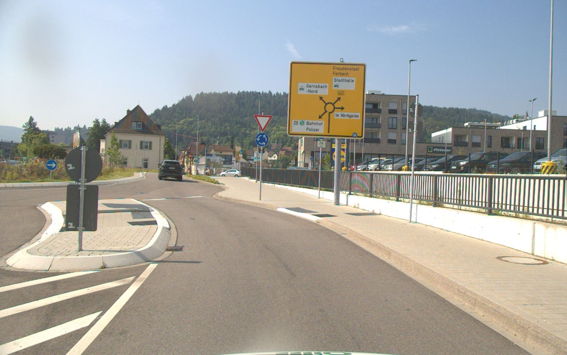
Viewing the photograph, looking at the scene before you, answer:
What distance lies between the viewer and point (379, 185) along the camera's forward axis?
1651cm

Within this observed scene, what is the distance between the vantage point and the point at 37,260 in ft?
24.1

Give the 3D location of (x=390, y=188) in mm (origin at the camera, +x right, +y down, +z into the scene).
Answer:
(3255, 412, 15178)

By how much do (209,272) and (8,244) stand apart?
4.98m

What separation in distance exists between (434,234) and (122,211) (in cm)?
958

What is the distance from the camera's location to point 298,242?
32.3 ft

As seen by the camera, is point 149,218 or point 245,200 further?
point 245,200

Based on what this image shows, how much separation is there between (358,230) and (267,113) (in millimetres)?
11480

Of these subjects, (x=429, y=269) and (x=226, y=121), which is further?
(x=226, y=121)

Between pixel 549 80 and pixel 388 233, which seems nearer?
pixel 388 233

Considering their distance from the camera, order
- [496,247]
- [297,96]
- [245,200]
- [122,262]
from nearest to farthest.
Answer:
1. [122,262]
2. [496,247]
3. [297,96]
4. [245,200]

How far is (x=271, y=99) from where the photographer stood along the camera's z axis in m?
19.5

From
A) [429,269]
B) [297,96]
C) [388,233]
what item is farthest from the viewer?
[297,96]

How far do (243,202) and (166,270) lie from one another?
1352 centimetres

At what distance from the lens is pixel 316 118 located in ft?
63.5

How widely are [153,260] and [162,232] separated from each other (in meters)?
2.41

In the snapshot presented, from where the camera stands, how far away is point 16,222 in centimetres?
1288

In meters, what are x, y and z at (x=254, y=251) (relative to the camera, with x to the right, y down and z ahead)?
(-0.62, 1.36, 8.82)

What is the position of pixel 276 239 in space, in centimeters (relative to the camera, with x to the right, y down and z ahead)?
(-24, 133, 1021)

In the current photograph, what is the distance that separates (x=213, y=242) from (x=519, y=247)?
5.95 metres

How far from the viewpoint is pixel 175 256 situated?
8295 millimetres

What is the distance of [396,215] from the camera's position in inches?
578

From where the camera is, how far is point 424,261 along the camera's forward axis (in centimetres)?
735
